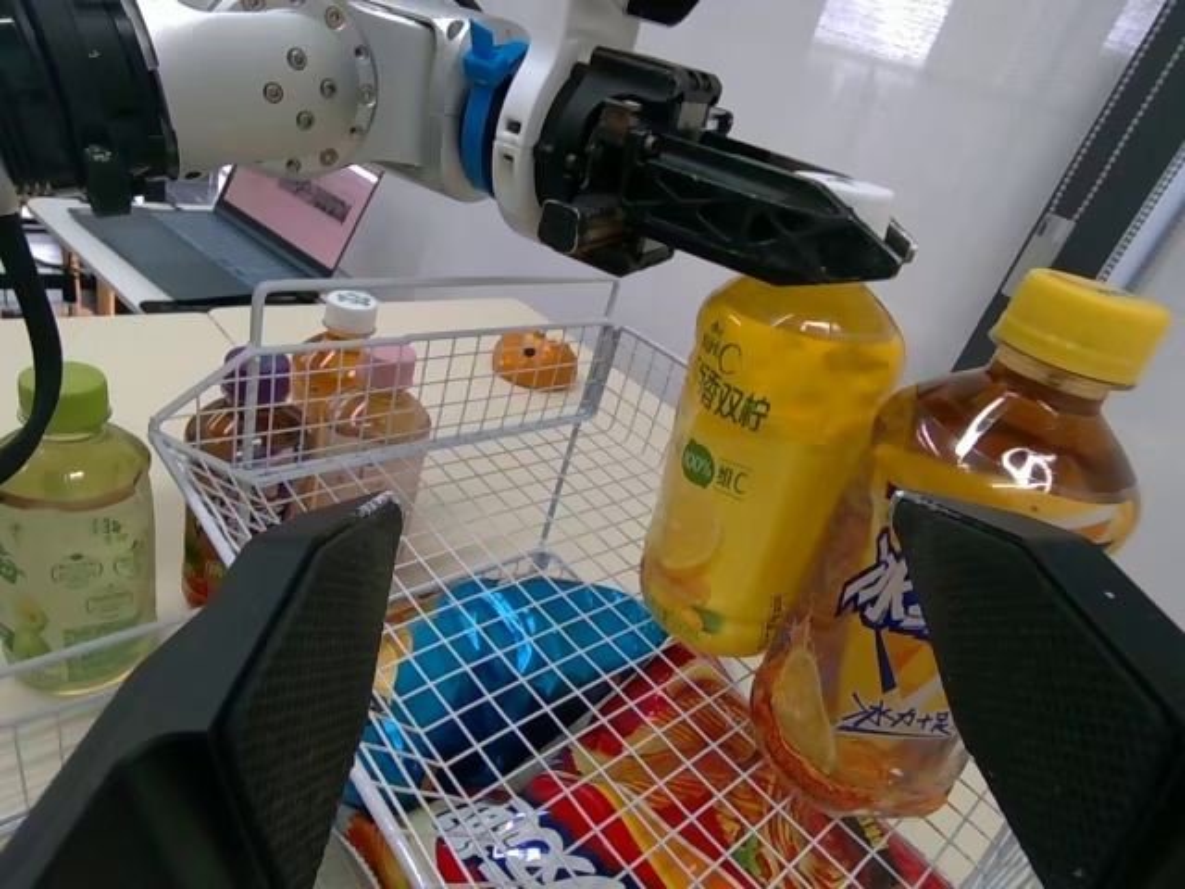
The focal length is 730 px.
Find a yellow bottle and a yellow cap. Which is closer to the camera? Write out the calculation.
Yellow bottle: pixel (797, 365), depth ~ 20.0 cm
Yellow cap: pixel (1071, 323), depth ~ 15.4 cm
Depths: 15.4 < 20.0
Closer: yellow cap
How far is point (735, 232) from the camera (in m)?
0.20
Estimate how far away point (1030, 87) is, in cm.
66.0
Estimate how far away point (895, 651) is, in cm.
19.2
